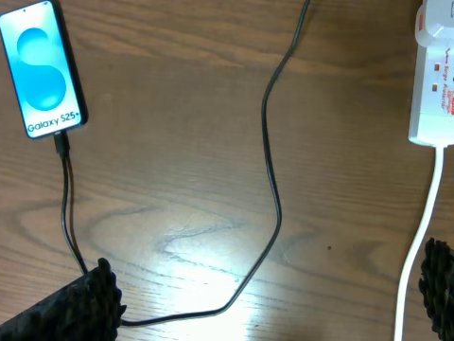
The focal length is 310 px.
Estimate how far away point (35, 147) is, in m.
0.370
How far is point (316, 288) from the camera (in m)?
0.353
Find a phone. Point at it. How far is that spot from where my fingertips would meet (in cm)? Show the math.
Where the fingertips would meet: pixel (258, 282), depth ~ 9.5 cm
Phone: pixel (31, 26), depth ~ 36.0 cm
Forward = object depth - fingertip depth = 36.0 - 9.5 = 26.5 cm
Right of the fingertips ~ -27.0 cm
Down from the fingertips ~ -20.3 cm
Distance = sqrt(forward**2 + right**2 + down**2) = sqrt(26.5**2 + (-27.0)**2 + (-20.3)**2) = 42.9 cm
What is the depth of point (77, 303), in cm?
7.6
